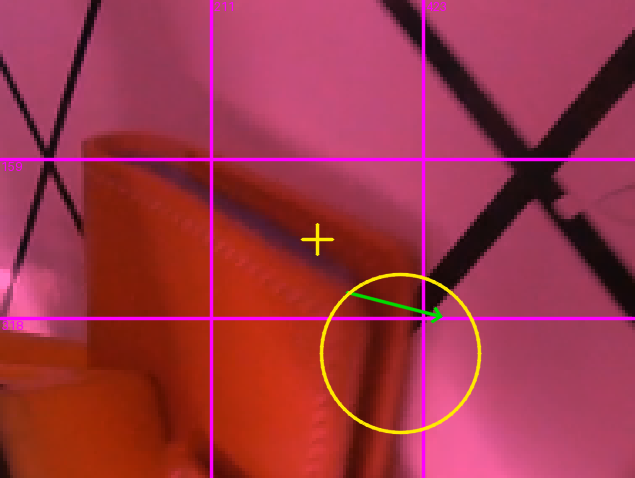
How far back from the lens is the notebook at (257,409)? That's 121mm.
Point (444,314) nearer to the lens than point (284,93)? Yes.
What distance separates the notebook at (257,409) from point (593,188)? They're about 58mm apart.
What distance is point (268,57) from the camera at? 133mm or so.
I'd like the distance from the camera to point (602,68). 89mm from the camera.
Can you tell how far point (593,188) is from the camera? That's 92mm.
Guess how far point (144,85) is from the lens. Roughly 165mm.
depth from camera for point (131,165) 139mm from the camera.
